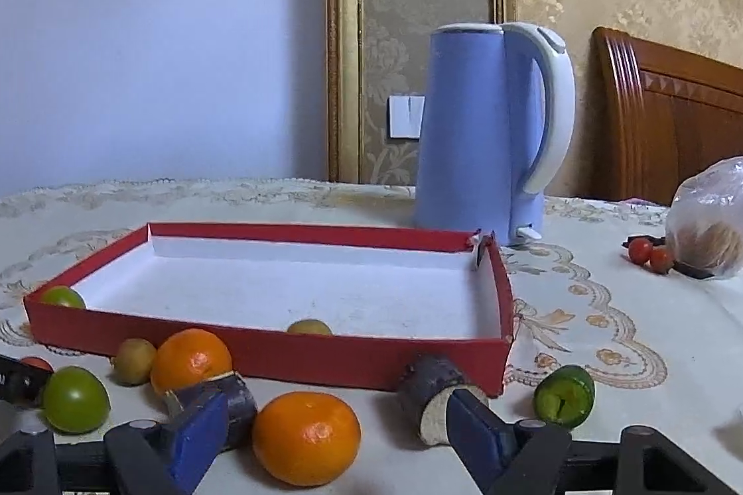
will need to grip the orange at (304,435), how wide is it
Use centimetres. 5 cm.
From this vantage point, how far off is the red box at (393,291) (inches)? 15 in.
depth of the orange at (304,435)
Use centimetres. 19 cm.
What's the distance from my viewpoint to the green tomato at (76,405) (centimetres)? 21 cm.
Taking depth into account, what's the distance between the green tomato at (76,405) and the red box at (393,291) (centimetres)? 24 cm.
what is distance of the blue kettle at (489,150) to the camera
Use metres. 0.47 m.
